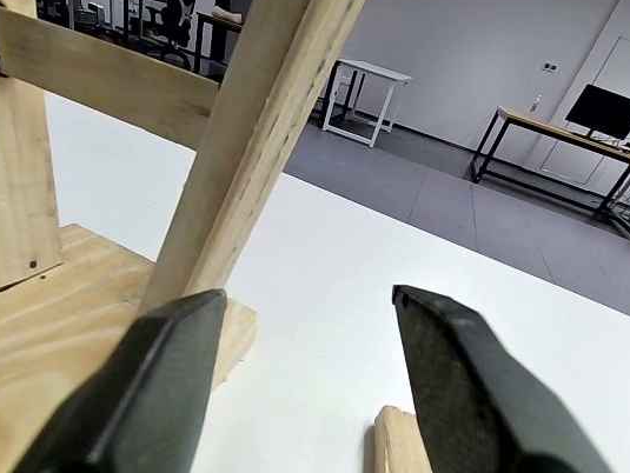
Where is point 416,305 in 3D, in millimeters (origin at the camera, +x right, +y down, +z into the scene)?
(24, 16, 82)

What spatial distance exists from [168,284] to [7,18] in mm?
116

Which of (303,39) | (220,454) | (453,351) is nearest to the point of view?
(453,351)

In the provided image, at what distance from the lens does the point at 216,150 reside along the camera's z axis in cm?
11.7

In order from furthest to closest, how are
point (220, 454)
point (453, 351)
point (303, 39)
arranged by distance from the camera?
point (220, 454) > point (303, 39) > point (453, 351)

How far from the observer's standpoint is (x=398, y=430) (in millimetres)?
161

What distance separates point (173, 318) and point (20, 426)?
9.7cm

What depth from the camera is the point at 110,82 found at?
5.28 inches

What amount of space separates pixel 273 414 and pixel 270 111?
140mm

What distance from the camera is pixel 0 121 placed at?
152mm

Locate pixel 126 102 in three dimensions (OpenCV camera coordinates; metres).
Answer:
(-0.068, -0.048, 0.134)

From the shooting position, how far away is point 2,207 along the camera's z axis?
16.2 cm

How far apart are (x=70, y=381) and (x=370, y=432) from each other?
0.135 m

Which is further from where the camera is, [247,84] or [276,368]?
[276,368]

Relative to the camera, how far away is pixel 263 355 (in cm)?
20.0

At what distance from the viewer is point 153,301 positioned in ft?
0.453

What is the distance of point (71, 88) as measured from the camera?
0.139 meters

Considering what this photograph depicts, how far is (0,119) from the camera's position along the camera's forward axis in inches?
5.97

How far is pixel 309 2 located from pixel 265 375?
0.547 feet

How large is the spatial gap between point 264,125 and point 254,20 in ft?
0.089

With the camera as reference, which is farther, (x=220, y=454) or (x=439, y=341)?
(x=220, y=454)

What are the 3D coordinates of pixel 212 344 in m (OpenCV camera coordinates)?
(-0.026, 0.027, 0.090)

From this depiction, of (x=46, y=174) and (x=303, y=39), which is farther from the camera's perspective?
(x=46, y=174)
